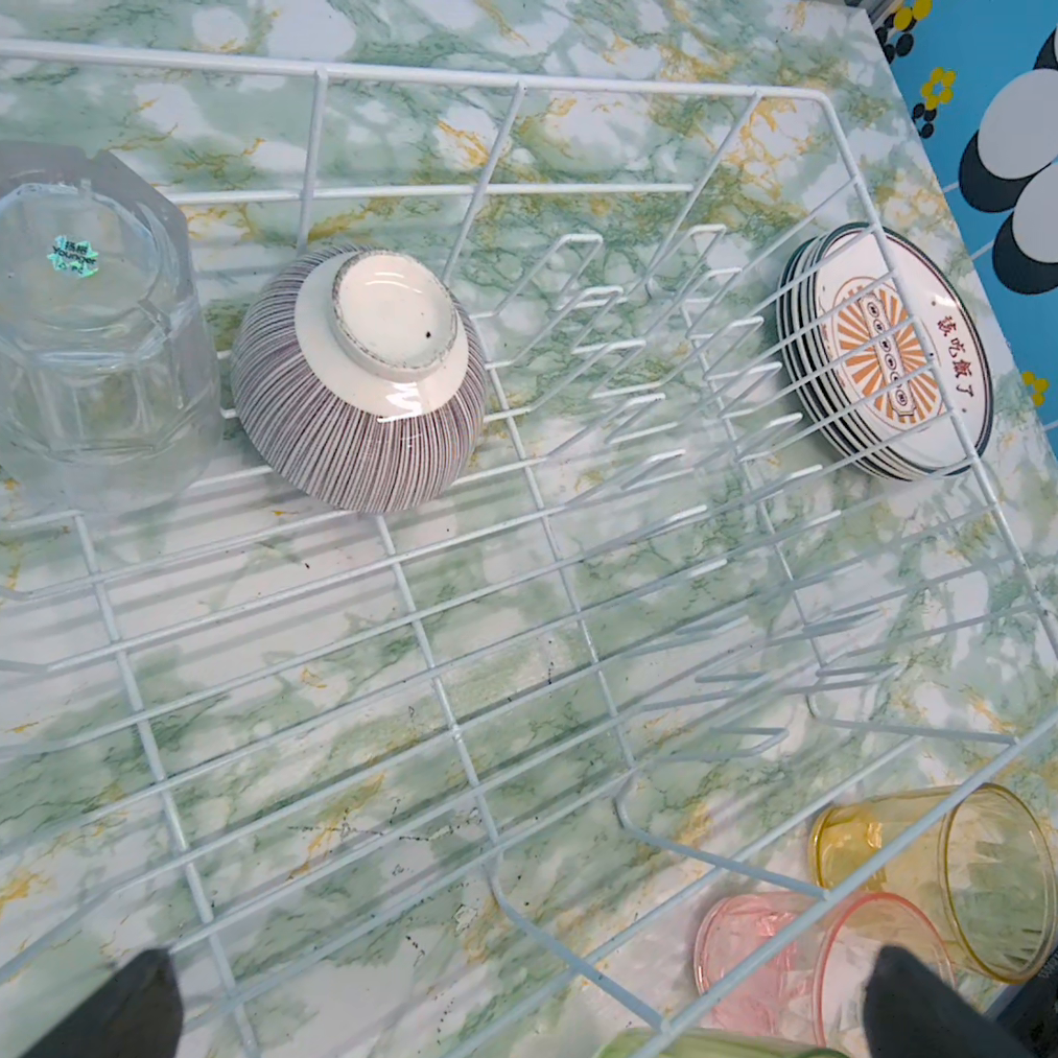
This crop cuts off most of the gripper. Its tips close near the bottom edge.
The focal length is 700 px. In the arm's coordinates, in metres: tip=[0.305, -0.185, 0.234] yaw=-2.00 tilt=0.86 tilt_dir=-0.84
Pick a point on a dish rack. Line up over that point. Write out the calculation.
Dish rack: at (402, 763)
Spot straight below the gripper: (279, 874)
Error right in the picture ≈ 0.048 m
Error up in the picture ≈ 0.043 m
Picture right, in the arm's axes = (cos(yaw), sin(yaw)) = (cos(-2.00), sin(-2.00)) = (-0.416, -0.909)
Picture up, in the arm's axes = (-sin(yaw), cos(yaw)) = (0.909, -0.416)
Move = error right × picture right + error up × picture up = 0.048 × (-0.416, -0.909) + 0.043 × (0.909, -0.416) = (0.019, -0.062) m
Goal = tip + move = (0.305, -0.185) + (0.019, -0.062) = (0.324, -0.247) m
Distance to move = √(0.019² + (-0.062)²) = 0.065 m
Lined up already (within 0.02 m)? 0.065 ≥ 0.02, so no
